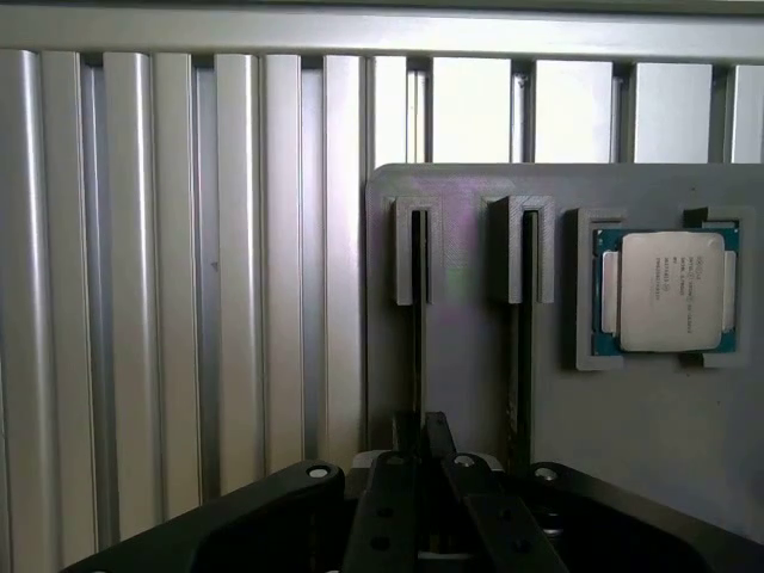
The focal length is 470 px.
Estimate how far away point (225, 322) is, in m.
0.179
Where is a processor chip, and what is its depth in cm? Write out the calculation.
Pixel: (672, 269)
Edges: (671, 232), (671, 351)
Size in pixels = 351 - 232 = 119 px
Real size ~ 4.2 cm
Distance from the camera = focal length * real size / size in pixels = 470 * 4.2 / 119 = 16.6 cm
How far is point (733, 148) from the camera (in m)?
0.183
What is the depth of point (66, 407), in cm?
17.7
